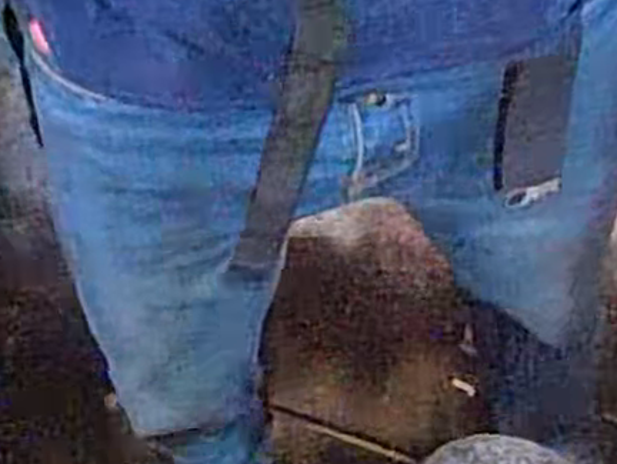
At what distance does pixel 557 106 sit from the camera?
0.573 metres

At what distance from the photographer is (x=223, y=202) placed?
0.602 meters

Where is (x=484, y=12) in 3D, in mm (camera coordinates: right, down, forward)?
(84, -104, 501)

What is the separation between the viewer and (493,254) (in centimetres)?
70.8

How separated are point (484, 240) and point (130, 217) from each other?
24.3cm

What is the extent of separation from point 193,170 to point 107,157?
5.1 cm

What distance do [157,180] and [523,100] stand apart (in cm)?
21.5

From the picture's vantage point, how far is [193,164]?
1.927 feet

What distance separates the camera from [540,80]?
0.558 meters

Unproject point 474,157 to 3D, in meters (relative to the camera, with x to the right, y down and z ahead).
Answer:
(0.099, -0.043, 0.614)

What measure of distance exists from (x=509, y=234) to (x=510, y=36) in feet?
0.665

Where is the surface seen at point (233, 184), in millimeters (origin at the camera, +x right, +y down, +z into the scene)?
(-45, -27, 596)

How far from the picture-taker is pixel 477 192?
64.4 cm

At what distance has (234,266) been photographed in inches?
25.28

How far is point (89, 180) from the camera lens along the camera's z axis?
60.6 centimetres

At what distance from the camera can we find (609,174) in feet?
2.254
